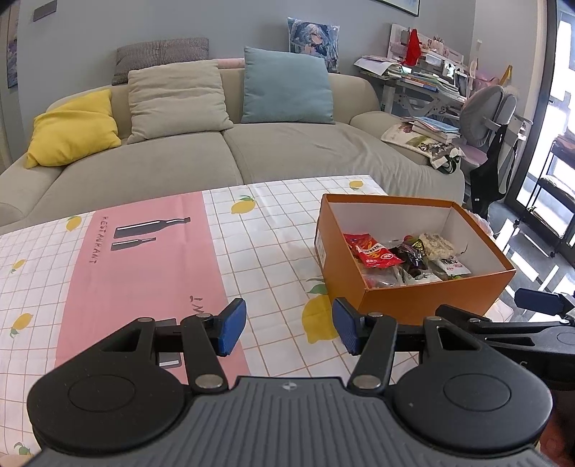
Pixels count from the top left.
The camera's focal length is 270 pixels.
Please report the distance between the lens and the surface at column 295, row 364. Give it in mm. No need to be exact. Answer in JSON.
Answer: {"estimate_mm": 314}
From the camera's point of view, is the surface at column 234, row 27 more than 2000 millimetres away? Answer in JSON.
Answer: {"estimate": false}
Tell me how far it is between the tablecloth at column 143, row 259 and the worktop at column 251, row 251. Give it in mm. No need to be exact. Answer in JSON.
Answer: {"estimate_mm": 201}
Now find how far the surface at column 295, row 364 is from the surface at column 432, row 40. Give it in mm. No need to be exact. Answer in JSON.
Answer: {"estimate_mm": 2078}
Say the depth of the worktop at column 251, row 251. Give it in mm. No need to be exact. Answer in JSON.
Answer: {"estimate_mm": 477}
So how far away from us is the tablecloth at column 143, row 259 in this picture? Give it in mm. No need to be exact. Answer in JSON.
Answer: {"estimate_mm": 434}
